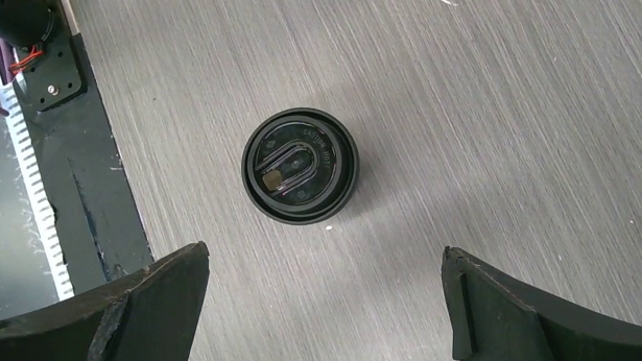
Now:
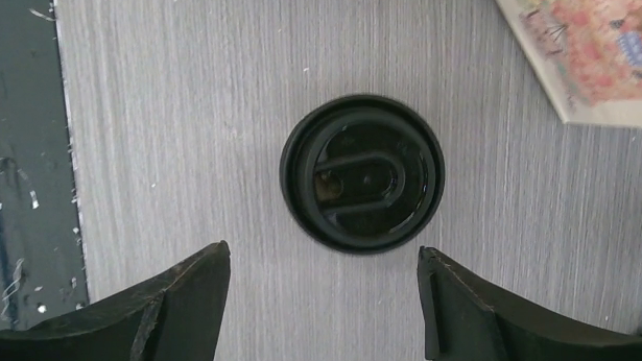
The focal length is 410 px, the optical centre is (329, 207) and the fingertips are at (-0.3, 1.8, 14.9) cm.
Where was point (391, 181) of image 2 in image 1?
[312, 157]
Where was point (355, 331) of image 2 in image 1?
[388, 314]
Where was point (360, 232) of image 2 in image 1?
[302, 199]
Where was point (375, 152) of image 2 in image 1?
[290, 143]
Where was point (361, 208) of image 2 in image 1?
[297, 183]
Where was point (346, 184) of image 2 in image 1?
[282, 172]
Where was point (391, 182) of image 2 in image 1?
[312, 158]
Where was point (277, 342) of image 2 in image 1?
[328, 345]
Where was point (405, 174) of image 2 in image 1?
[316, 149]
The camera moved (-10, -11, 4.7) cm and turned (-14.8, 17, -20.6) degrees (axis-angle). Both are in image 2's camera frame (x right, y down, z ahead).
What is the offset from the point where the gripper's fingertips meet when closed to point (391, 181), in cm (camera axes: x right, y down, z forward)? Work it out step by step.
In image 1: (312, 157)
Lens distortion: small
Corrected for the turn = (312, 157) rotated by (14.8, -17, 20.6) degrees = (224, 12)
Shift in y = 12 - 181 = -169 px
Pixels from centre = 12 - 207 = -195 px
Depth = (focal length · move down - pixels from centre · move ahead) / shift = (410 · (-11) - (-195) · 4.7) / (-169) = (-4510 - (-916.5)) / (-169) = -3593.5 / (-169) = 21.3 cm
Right of the camera = (x - centre x) · depth / focal length = (391 - 329) · 21.3 / 410 = 3.2 cm
Down from the camera = (y - centre y) · depth / focal length = (181 - 207) · 21.3 / 410 = -1.4 cm
Offset = (right, down, depth) - fingertips = (3.2, -1.4, 21.3) - (-0.3, 1.8, 14.9) = (3.5, -3.2, 6.4) cm
Between the fingers? no
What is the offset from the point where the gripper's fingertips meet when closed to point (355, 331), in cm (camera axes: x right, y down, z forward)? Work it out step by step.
In image 1: (388, 314)
Lens distortion: small
Corrected for the turn = (388, 314) rotated by (14.8, -17, 20.6) degrees = (246, 200)
Shift in y = 200 - 331 = -131 px
Pixels from centre = 200 - 207 = -7 px
Depth = (focal length · move down - pixels from centre · move ahead) / shift = (410 · (-11) - (-7) · 4.7) / (-131) = (-4510 - (-32.9)) / (-131) = -4477.1 / (-131) = 34.2 cm
Right of the camera = (x - centre x) · depth / focal length = (355 - 329) · 34.2 / 410 = 2.2 cm
Down from the camera = (y - centre y) · depth / focal length = (331 - 207) · 34.2 / 410 = 10.3 cm
Offset = (right, down, depth) - fingertips = (2.2, 10.3, 34.2) - (-0.3, 1.8, 14.9) = (2.5, 8.5, 19.3) cm
Between the fingers? no
